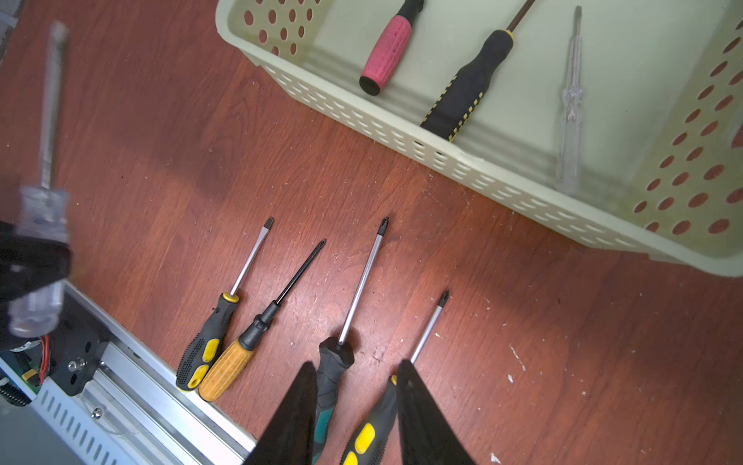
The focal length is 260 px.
remaining TCP advance to the black-and-yellow screwdriver @ (466,88) - 14 centimetres
remaining TCP advance to the pink-handled screwdriver @ (386,48) - 17 centimetres
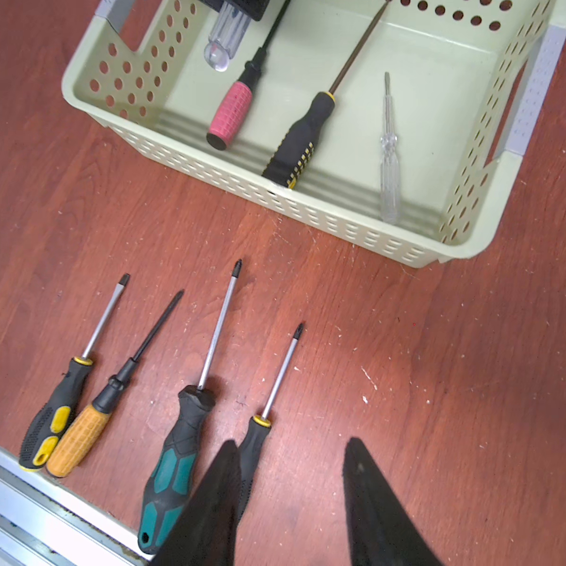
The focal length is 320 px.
remaining TCP advance to the slim driver @ (257,440) - 10 centimetres
